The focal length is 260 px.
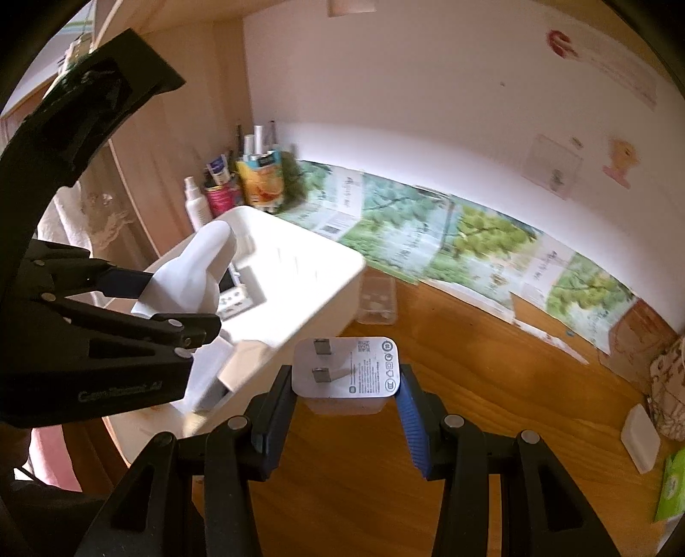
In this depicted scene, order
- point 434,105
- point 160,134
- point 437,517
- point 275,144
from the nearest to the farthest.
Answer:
1. point 437,517
2. point 434,105
3. point 160,134
4. point 275,144

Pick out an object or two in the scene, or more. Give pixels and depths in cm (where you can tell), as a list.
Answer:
- white plug charger (346, 372): 10.6 cm
- clear plastic case (377, 299)
- scoop (188, 274): 15.2 cm
- small white block (640, 437)
- bin (325, 265): 32.6 cm

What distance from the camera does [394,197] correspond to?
40.9 cm

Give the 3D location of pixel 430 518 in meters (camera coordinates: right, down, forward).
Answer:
(0.079, 0.202, 0.177)

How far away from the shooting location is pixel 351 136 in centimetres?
37.0

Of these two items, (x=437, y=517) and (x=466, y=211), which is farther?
(x=466, y=211)

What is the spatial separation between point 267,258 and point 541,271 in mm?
439

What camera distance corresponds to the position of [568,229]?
26.2 centimetres

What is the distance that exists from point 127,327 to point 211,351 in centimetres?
17.5

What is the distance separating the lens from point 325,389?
0.335 feet

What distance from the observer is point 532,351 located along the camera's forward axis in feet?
0.95

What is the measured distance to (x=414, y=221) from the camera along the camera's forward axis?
41.9 cm

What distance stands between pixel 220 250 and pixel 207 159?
1.239 ft

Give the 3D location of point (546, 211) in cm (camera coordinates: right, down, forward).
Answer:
(27.7, -12.5, 27.2)

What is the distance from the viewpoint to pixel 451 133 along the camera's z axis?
286 millimetres

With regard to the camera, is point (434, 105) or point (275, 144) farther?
point (275, 144)

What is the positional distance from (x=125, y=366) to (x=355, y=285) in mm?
227

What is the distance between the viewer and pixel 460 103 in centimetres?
24.7
